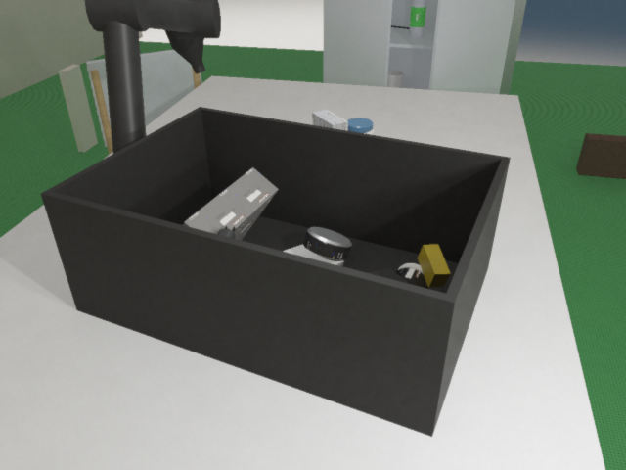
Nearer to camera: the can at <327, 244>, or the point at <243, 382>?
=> The point at <243, 382>.
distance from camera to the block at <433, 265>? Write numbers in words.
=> Eight hundred sixty-six millimetres.
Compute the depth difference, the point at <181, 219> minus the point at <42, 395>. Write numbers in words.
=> Three hundred forty-six millimetres.
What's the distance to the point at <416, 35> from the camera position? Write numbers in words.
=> Two thousand two hundred four millimetres.
